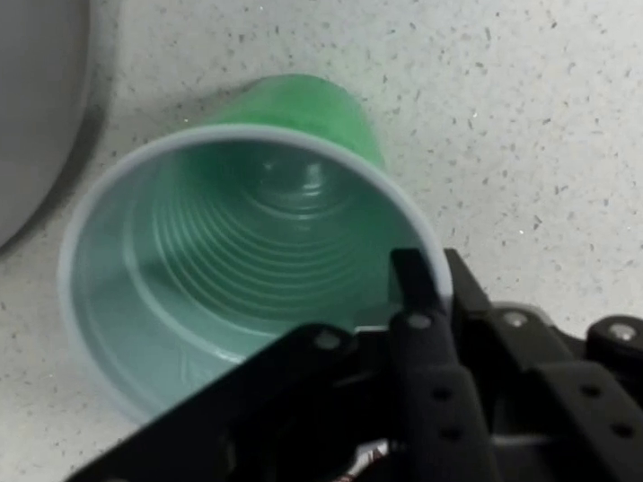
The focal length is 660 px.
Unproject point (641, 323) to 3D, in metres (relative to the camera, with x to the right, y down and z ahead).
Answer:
(0.059, 0.015, 0.123)

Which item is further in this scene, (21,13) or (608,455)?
(21,13)

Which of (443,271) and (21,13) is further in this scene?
(21,13)

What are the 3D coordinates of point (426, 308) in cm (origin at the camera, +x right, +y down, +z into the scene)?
(2.1, 1.4, 13.5)

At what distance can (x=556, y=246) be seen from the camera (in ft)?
0.877

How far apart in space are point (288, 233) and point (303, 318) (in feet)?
0.123

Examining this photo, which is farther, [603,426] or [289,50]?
[289,50]

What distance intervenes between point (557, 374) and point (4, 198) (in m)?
0.231

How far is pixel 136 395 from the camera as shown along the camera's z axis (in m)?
0.166

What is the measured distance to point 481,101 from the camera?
0.246 meters

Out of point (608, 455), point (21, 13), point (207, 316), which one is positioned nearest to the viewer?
point (608, 455)

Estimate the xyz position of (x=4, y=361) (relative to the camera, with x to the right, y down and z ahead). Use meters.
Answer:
(-0.144, 0.055, 0.296)

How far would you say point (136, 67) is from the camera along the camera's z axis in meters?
0.245

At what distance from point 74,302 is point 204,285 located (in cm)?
4.7

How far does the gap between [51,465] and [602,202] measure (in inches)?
10.88

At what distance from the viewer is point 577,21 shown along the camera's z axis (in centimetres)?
23.5

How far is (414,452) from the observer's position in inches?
3.40

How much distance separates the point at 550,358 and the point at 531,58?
0.515ft

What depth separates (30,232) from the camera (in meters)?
0.272

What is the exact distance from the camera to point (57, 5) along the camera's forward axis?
0.234 meters

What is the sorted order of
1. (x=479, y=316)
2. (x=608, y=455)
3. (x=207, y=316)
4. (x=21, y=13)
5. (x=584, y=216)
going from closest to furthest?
1. (x=608, y=455)
2. (x=479, y=316)
3. (x=207, y=316)
4. (x=21, y=13)
5. (x=584, y=216)

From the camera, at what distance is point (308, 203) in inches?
9.48
